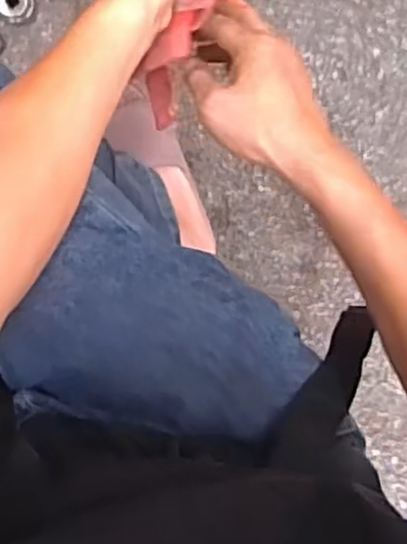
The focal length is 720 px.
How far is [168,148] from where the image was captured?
0.810 meters

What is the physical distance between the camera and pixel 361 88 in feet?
2.642

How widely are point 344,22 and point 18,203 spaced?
559 mm

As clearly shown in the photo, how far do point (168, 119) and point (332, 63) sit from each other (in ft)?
0.986

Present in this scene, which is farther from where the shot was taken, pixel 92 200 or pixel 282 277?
pixel 282 277

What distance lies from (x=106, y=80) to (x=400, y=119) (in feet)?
1.611

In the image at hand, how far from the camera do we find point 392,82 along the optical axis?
2.630 ft

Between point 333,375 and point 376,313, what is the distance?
0.073 metres

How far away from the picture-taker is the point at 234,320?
45.7cm

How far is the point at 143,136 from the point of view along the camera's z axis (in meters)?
0.802

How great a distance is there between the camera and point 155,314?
0.445 metres

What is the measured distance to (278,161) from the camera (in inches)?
17.94

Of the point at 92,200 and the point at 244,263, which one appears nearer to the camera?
the point at 92,200

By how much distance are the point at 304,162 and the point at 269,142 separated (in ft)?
0.083

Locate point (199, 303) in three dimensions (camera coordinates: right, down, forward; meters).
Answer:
(-0.003, 0.018, 0.453)

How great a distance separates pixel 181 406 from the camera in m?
0.451

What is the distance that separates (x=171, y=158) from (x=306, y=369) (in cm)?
36.8

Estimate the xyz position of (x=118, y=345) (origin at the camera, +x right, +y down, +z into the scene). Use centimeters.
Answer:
(-5.2, 4.3, 44.4)

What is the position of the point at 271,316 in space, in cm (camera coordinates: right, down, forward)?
(4.5, 2.8, 48.8)

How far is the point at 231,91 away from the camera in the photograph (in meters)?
0.455
